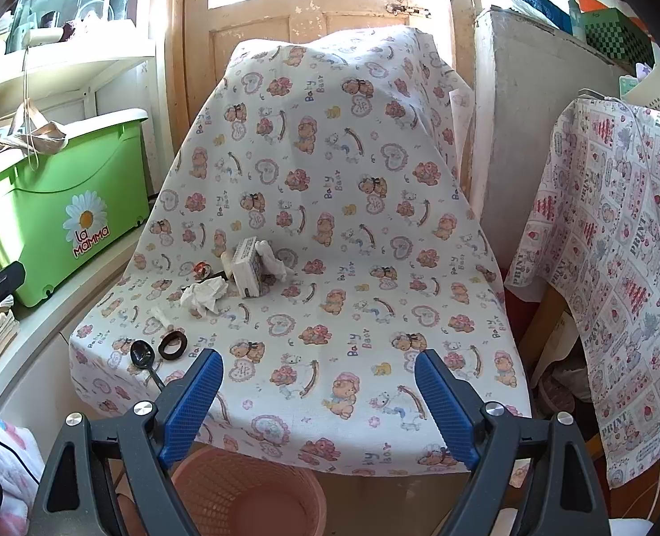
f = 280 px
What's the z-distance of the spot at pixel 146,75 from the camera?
Approximately 43.9 centimetres.
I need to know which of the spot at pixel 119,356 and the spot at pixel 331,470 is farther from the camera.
The spot at pixel 119,356.
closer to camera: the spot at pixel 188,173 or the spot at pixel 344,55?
The spot at pixel 344,55.
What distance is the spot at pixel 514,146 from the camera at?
Approximately 37.3 centimetres.
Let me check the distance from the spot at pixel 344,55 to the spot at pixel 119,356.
Approximately 48.0 centimetres.
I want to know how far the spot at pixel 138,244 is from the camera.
Approximately 37.8 centimetres.
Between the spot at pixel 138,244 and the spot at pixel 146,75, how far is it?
Approximately 47.1 centimetres.
